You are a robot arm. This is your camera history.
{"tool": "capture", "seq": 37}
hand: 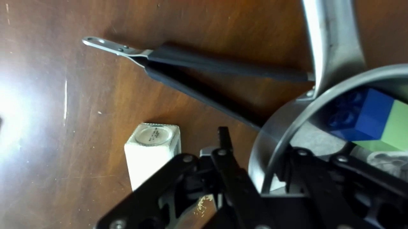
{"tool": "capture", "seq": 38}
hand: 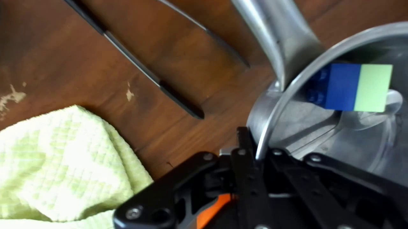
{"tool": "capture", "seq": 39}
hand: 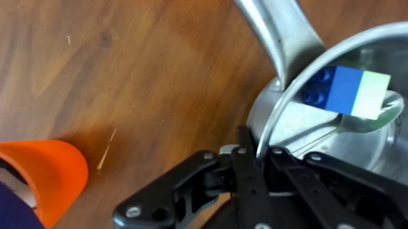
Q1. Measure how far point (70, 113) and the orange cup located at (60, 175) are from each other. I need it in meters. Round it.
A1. ~0.07 m

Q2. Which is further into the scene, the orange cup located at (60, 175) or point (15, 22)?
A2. point (15, 22)

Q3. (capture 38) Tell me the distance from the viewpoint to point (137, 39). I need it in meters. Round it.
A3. ~0.25 m

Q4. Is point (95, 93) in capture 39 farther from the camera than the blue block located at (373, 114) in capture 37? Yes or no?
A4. yes

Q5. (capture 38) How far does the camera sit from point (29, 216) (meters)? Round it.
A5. ~0.30 m

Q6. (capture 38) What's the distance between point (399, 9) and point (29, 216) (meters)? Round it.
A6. ~0.53 m

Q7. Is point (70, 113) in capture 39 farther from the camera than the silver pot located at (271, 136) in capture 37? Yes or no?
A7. yes

